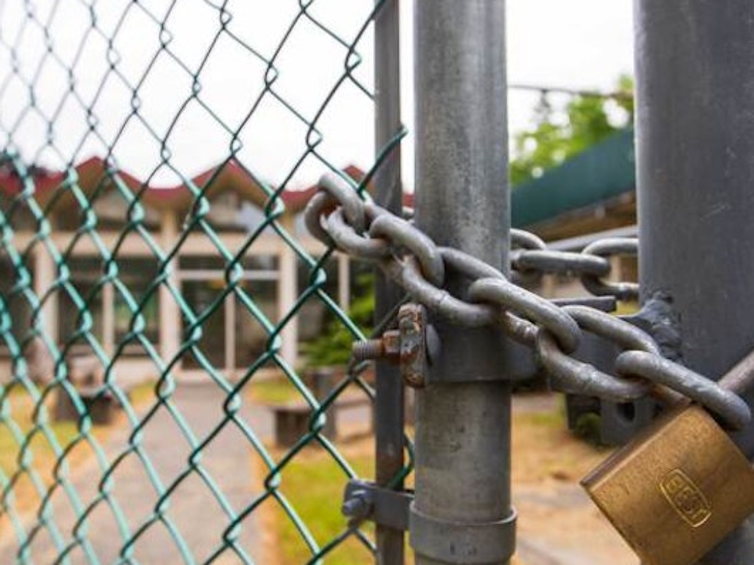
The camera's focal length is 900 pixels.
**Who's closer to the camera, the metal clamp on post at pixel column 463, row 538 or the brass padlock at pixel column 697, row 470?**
brass padlock

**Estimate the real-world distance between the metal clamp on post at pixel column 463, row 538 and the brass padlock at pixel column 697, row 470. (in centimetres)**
14.1

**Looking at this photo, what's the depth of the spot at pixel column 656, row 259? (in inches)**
16.0

